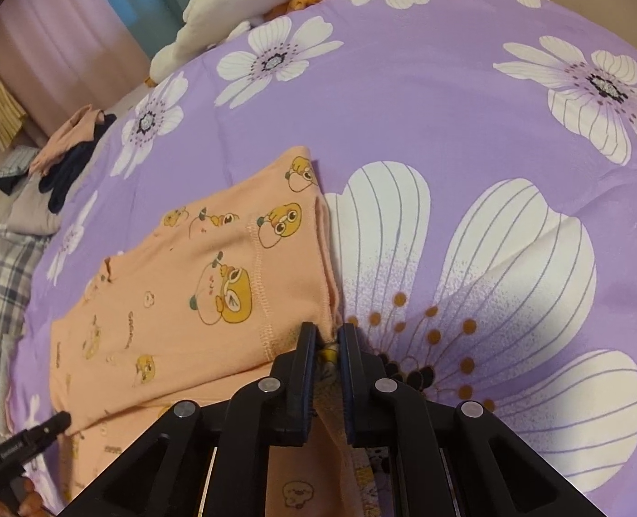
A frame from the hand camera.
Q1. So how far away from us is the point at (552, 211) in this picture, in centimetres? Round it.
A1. 10 centimetres

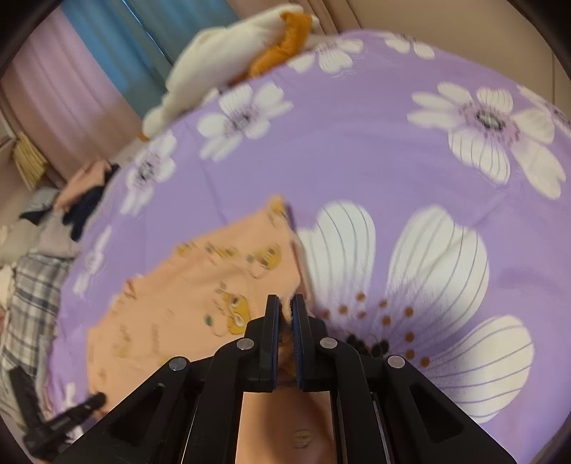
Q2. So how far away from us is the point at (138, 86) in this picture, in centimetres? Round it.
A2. 82 centimetres

